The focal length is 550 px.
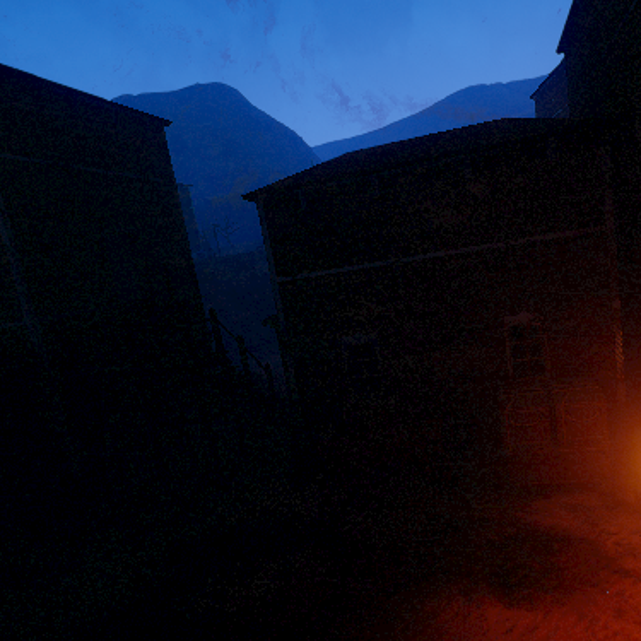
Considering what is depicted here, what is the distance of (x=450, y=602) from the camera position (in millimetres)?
7780

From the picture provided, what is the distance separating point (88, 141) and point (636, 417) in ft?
56.3

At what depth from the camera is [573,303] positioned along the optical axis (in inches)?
474

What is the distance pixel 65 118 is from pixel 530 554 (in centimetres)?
1630

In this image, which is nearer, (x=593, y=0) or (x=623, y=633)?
(x=623, y=633)

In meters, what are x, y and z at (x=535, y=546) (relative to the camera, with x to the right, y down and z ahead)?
(3.73, 3.90, 8.78)

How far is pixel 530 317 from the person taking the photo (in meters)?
12.3

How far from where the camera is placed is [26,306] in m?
14.2

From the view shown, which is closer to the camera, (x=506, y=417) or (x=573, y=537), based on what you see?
(x=573, y=537)

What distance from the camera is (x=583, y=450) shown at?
1038 cm

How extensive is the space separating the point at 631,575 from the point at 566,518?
1898 millimetres

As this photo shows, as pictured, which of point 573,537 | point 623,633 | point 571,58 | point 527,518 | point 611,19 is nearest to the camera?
point 623,633

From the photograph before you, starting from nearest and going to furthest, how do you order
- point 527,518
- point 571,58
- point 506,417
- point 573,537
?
point 573,537 < point 527,518 < point 506,417 < point 571,58

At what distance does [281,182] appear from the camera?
14076mm

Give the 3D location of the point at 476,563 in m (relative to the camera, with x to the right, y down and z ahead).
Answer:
(2.64, 4.09, 8.62)

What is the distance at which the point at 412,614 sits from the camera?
7677mm

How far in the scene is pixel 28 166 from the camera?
592 inches

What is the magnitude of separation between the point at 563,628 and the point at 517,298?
7406 millimetres

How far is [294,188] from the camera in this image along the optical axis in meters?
13.5

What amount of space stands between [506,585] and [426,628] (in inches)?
59.7

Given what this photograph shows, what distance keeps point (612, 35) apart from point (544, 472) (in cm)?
976

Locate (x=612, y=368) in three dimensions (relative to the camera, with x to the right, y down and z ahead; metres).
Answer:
(6.73, 1.14, 11.94)
